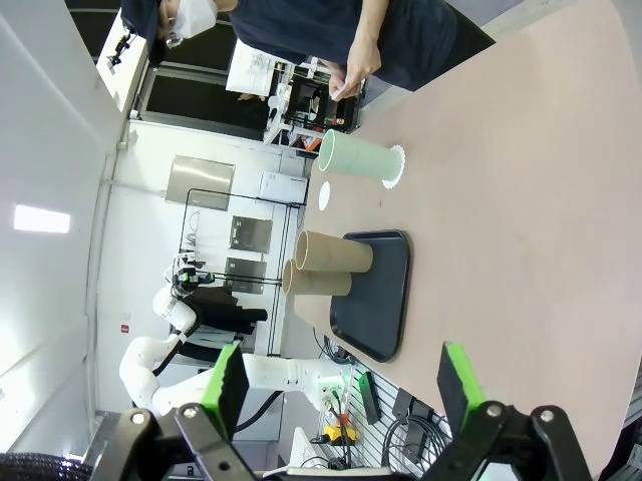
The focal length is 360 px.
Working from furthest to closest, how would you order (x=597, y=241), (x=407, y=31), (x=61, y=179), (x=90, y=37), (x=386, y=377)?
(x=90, y=37), (x=61, y=179), (x=407, y=31), (x=386, y=377), (x=597, y=241)

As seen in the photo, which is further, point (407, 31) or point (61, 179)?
point (61, 179)

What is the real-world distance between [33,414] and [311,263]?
10.985 ft

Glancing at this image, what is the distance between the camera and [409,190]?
0.69 meters

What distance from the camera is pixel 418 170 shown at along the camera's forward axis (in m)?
0.67

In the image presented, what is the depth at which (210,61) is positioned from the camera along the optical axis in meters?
4.40

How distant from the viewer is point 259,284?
182.30 inches

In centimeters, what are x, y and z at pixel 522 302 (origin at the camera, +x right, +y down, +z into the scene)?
(25.1, 6.3, 40.3)

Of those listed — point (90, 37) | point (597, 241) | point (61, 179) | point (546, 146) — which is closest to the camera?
point (597, 241)

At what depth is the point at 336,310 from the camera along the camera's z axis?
37.27 inches

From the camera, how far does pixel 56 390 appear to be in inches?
115.20

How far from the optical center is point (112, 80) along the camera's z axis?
11.845 ft

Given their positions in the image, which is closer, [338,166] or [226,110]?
[338,166]

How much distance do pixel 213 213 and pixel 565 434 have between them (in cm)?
462.7

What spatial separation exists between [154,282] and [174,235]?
0.64 m

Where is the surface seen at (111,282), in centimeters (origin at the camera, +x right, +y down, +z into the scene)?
(-270.3, 38.0, 405.8)

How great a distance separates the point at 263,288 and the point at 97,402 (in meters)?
2.90

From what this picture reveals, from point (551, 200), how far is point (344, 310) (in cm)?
61.0

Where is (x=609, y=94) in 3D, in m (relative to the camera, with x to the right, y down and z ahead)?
(0.328, -0.180, 0.286)

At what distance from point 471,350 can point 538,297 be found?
0.14 metres

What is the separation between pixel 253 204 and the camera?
4591 millimetres

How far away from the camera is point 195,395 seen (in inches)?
38.63

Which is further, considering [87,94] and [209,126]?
[209,126]
